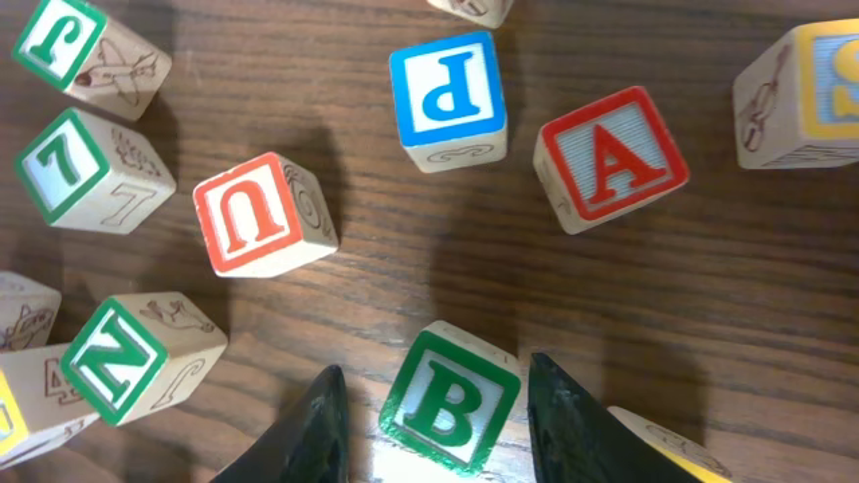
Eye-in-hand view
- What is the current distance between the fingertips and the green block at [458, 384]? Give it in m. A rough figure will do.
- 0.02 meters
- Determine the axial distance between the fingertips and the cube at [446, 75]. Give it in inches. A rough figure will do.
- 2 inches
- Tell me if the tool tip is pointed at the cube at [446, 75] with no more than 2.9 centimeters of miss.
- No
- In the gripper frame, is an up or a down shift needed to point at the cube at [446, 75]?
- Up
